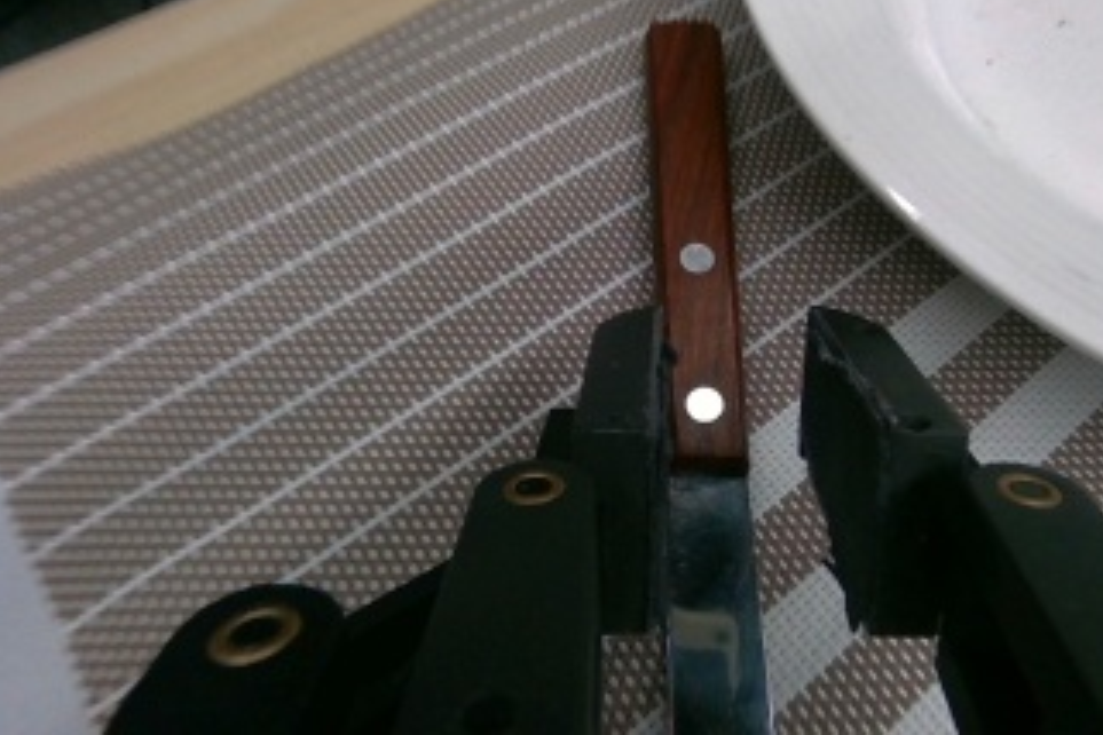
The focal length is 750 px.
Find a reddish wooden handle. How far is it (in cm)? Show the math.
Position in the image: (699, 293)
Edge pixels: (659, 253), (735, 248)
Apparent size = √((735 − 659)² + (253 − 248)²) = 76 px
True size ≈ 1.3 cm
Distance = focal length × true size / apparent size = 750 × 1.3 / 76 = 12.8 cm
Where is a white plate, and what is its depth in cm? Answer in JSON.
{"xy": [1097, 80], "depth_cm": 16.2}
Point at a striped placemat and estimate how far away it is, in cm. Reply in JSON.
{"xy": [286, 300], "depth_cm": 13.4}
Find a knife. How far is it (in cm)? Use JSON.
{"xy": [712, 606], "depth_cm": 10.8}
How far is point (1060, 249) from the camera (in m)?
0.107
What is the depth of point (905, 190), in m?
0.106
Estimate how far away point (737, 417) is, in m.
0.118
